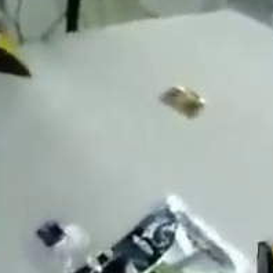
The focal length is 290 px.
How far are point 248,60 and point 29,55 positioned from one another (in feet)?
1.654

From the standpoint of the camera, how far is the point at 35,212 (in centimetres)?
26.5

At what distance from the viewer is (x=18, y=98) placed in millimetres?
387

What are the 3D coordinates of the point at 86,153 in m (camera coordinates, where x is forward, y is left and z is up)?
(0.338, 0.058, -0.020)

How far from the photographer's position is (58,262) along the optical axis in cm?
23.3

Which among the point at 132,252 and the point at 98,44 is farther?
the point at 98,44

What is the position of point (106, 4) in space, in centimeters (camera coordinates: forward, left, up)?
(291.8, 28.9, 142.0)

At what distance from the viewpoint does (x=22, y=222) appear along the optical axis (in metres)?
0.253

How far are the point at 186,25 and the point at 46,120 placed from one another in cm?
55.0

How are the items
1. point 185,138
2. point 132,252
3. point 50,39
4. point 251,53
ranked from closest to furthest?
point 132,252
point 185,138
point 50,39
point 251,53

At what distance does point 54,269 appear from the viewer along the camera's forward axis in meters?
0.227

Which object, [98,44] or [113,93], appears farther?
[98,44]

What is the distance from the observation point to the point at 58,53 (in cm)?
50.4

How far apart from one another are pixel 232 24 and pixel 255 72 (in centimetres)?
33.8

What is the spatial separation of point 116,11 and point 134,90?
2631 mm

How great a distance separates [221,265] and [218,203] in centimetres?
8.0

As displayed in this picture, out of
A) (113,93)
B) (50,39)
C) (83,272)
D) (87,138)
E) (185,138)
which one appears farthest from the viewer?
(50,39)

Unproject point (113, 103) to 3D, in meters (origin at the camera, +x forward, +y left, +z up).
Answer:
(0.420, 0.033, 0.047)

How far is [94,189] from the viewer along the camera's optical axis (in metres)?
0.302

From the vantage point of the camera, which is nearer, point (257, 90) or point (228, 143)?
point (228, 143)

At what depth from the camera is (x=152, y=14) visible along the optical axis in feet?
9.345

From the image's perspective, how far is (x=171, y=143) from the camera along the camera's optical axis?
1.253 ft

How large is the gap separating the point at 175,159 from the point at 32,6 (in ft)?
5.790
